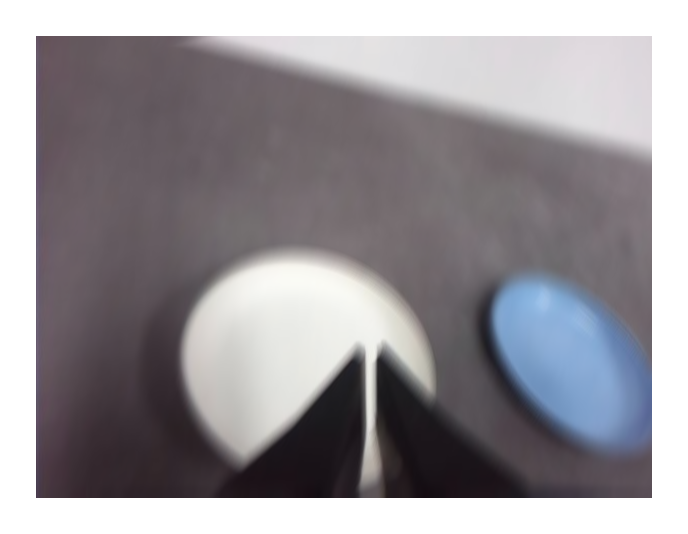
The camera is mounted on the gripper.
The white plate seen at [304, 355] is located 27.8 cm from the end effector's fingertips.
